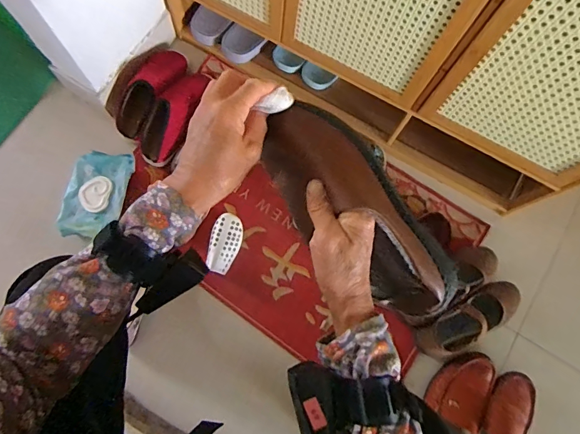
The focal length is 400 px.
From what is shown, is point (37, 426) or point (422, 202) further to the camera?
point (422, 202)

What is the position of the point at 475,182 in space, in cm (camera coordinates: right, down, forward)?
(41.3, -7.9, 93.8)

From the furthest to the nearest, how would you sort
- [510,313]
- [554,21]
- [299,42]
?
1. [510,313]
2. [299,42]
3. [554,21]

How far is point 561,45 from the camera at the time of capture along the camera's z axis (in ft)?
1.707

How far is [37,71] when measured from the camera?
4.855 ft

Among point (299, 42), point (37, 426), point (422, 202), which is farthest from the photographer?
point (422, 202)

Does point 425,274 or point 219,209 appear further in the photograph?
point 219,209

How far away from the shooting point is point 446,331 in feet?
2.789

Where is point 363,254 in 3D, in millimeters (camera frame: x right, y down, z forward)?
(61, 31, 345)

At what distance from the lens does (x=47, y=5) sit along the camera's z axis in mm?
664

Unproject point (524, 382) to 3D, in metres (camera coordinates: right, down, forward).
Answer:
(0.462, 0.329, 0.852)

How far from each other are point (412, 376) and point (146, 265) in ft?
2.291

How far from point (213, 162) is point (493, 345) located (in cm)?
78.5

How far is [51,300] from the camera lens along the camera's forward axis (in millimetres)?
309

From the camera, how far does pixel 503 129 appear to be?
0.704 metres

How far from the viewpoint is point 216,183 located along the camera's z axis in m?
0.337

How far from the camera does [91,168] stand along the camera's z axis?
33.08 inches

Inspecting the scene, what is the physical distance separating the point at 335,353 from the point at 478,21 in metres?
0.469

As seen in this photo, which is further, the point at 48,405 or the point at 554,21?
the point at 554,21

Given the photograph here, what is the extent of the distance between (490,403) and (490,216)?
0.388 m

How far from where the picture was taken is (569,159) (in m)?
0.686

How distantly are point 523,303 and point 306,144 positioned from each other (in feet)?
2.525

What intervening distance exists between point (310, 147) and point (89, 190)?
0.649 metres
